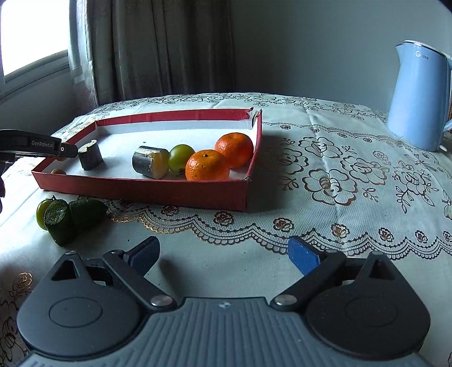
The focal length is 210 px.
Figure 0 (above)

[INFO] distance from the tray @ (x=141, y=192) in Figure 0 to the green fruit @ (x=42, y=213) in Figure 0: 118mm
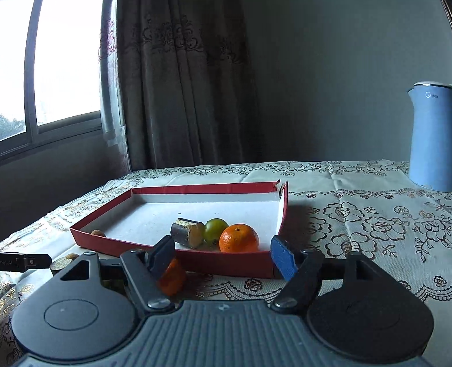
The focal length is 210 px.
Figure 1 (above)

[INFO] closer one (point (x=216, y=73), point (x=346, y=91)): point (x=346, y=91)
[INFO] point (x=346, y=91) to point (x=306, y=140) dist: 369mm
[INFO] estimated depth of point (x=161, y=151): 870mm
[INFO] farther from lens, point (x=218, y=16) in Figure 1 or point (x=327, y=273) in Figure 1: point (x=218, y=16) in Figure 1
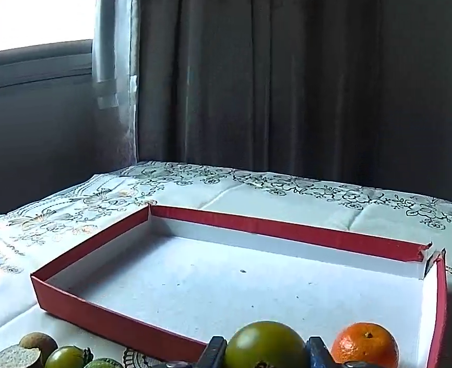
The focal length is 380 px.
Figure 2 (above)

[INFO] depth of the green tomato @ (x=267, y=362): 109mm
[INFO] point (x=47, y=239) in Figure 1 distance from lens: 314mm
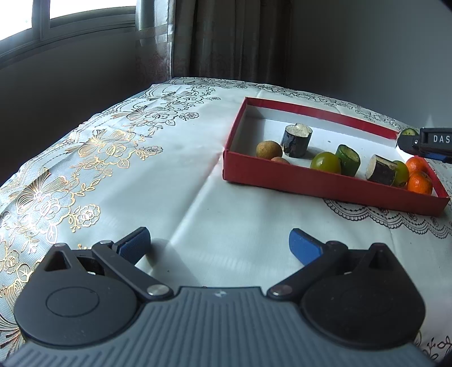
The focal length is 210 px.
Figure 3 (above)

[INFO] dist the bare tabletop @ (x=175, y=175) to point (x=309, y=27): 1278mm
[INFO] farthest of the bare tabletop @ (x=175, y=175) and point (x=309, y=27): point (x=309, y=27)
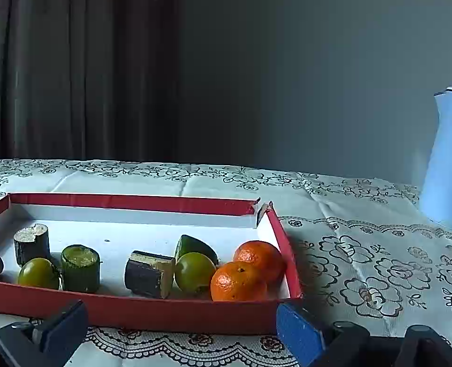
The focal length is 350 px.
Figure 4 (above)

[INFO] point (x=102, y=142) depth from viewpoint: 1034mm
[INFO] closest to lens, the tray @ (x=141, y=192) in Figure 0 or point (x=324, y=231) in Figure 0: point (x=324, y=231) in Figure 0
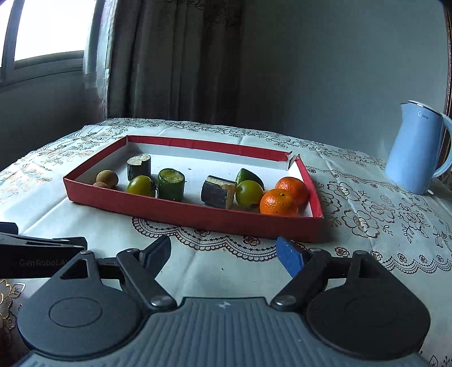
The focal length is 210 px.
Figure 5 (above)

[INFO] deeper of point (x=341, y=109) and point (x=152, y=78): point (x=341, y=109)
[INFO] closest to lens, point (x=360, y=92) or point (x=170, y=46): point (x=170, y=46)
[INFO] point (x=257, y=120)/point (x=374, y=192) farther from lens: point (x=257, y=120)
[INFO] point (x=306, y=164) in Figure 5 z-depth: 427mm
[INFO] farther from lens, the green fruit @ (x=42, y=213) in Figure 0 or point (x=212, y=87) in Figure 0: point (x=212, y=87) in Figure 0
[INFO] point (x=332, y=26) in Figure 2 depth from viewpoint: 1136mm
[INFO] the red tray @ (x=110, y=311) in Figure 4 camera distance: 223mm
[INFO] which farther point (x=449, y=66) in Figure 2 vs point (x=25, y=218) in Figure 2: point (x=449, y=66) in Figure 2
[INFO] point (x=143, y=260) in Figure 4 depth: 271mm
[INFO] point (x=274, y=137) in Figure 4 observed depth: 1278mm
